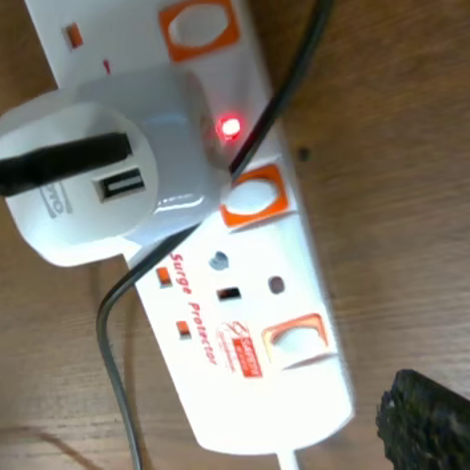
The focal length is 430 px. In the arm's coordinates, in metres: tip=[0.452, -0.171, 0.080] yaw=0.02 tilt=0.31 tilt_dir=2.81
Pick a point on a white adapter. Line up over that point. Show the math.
White adapter: pixel (113, 209)
Where the gripper would land: (236, 278)
Offset right in the image ≈ -0.028 m
Offset up in the image ≈ 0.031 m
Image right, in the arm's axes = (cos(yaw), sin(yaw)) = (cos(0.02), sin(0.02)) = (1.000, 0.020)
Image up, in the arm's axes = (-sin(yaw), cos(yaw)) = (-0.020, 1.000)
Move = offset right × image right + offset up × image up = -0.028 × (1.000, 0.020) + 0.031 × (-0.020, 1.000) = (-0.029, 0.030) m
New position = tip + move = (0.452, -0.171) + (-0.029, 0.030) = (0.423, -0.141) m
Distance to move = √((-0.029)² + 0.030²) = 0.042 m
Already lined up (within 0.02 m)? 0.042 ≥ 0.02, so no
